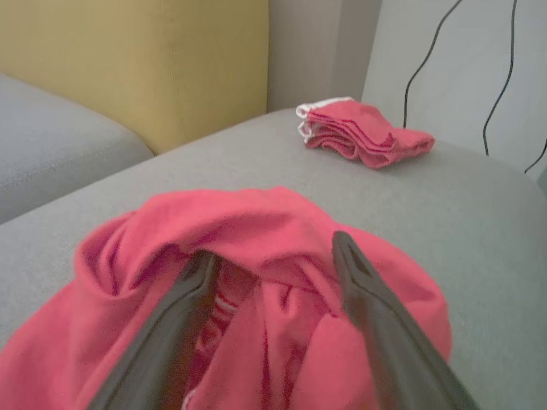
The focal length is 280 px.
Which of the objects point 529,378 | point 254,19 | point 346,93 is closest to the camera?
point 529,378

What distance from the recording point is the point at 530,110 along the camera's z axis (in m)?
0.598

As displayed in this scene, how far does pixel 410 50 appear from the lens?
2.344 ft

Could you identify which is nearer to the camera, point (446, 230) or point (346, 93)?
point (446, 230)

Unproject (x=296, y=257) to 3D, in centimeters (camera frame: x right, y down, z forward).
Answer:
(0.7, 1.7, 9.2)

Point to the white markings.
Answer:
(225,306)

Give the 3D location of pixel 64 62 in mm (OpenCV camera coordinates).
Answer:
(-521, -356, 689)

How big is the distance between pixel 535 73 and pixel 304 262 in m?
0.779

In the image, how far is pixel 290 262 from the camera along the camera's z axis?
92 mm

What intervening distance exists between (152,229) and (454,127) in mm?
834

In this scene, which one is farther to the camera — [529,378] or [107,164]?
[107,164]

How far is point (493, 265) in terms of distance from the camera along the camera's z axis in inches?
9.95

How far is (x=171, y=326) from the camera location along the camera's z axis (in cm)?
6.7

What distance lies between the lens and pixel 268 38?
26.33 inches

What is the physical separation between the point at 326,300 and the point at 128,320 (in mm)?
64

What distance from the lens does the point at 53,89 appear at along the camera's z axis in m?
0.800

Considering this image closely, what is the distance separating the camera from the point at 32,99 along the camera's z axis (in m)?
0.628

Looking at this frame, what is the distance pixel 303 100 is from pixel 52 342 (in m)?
0.713
